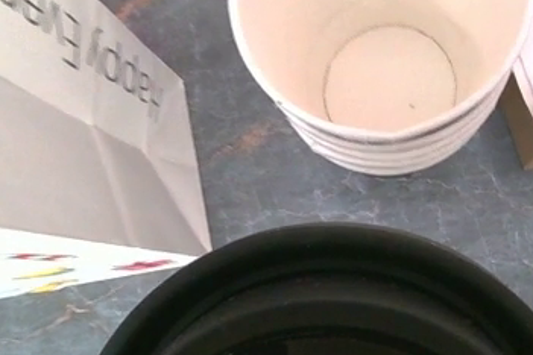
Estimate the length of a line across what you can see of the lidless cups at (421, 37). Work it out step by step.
Actual size ≈ 8.2 cm
Endpoints: (236, 37), (524, 37)
Apparent size = 524 - 236 = 288 px
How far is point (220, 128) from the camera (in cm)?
35.5
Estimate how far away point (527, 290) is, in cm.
33.6
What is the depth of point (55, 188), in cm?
20.3
